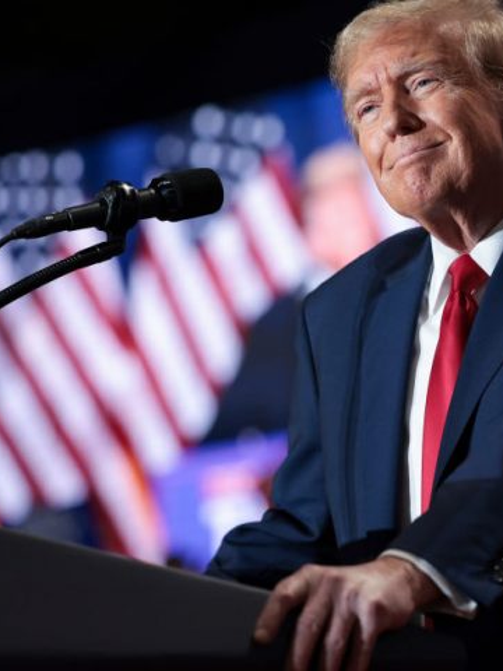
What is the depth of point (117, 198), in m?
3.819
